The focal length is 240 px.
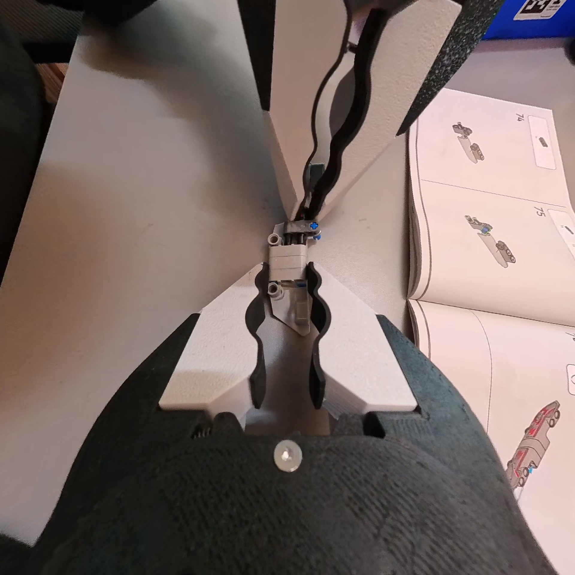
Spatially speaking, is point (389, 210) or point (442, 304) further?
point (389, 210)

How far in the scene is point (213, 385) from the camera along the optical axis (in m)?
0.067

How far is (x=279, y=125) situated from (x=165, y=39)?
0.202 meters

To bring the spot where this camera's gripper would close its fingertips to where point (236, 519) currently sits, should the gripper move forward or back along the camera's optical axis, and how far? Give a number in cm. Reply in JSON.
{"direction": "back", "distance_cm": 11.1}

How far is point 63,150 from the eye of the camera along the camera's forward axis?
0.170 meters

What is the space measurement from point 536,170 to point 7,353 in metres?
0.378

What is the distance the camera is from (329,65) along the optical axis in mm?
90

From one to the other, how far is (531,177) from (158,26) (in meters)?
0.335

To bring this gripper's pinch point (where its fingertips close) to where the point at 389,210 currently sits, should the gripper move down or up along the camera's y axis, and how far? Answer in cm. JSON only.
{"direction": "up", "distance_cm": 4.2}

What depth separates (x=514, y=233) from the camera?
6.45 inches

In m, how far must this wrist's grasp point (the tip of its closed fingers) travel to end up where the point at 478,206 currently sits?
0.144

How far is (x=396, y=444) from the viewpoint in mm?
52

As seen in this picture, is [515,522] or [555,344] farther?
[555,344]

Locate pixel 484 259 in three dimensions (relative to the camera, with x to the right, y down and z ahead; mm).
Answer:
(125, -17, 152)

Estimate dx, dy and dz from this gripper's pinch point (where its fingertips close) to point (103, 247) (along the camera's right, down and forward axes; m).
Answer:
(-0.117, -0.011, 0.000)

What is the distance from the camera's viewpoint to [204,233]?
0.526ft

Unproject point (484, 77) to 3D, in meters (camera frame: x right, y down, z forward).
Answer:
(0.181, -0.193, 0.221)

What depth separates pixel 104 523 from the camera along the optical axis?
41mm

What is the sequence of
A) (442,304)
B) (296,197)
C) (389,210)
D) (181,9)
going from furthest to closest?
(181,9) > (389,210) > (442,304) > (296,197)

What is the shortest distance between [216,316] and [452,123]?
0.243 m

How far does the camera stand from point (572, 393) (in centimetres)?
13.2

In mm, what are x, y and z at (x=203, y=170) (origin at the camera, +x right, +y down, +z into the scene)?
(-60, -84, 174)

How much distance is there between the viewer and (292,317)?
0.476 ft

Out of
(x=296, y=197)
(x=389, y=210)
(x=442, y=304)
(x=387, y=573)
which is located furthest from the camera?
(x=389, y=210)

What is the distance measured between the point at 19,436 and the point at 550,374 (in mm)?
283

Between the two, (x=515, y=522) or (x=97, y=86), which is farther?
(x=97, y=86)

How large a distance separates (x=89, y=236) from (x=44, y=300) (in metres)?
0.045
